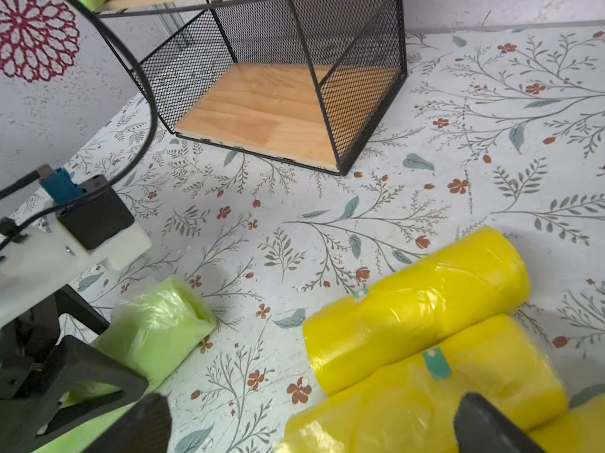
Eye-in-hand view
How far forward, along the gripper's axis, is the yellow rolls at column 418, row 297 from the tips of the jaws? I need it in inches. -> 3.5 inches
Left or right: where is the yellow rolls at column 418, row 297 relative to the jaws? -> Right
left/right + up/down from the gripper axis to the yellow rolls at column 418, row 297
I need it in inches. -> 2.4 inches right / 1.1 inches down
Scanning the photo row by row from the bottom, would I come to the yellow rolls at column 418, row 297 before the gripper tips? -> No
